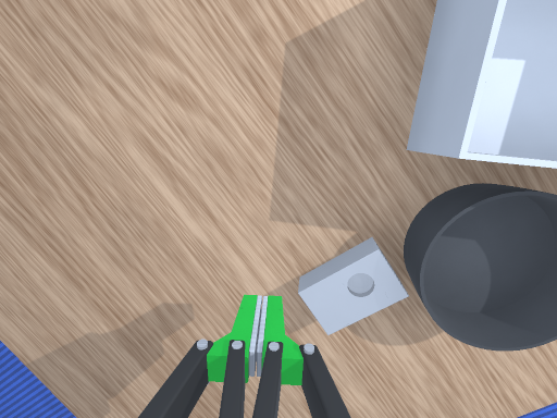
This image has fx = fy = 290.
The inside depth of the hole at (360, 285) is 0.2 in.
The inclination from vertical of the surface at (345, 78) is 90°.
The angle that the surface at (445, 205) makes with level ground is 86°.
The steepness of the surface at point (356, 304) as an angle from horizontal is 0°.
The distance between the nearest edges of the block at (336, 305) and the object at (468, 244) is 0.2 in.
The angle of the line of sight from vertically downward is 16°.
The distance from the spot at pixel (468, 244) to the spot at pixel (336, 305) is 3.8 in.
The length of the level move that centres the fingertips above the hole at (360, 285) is 2.4 in.
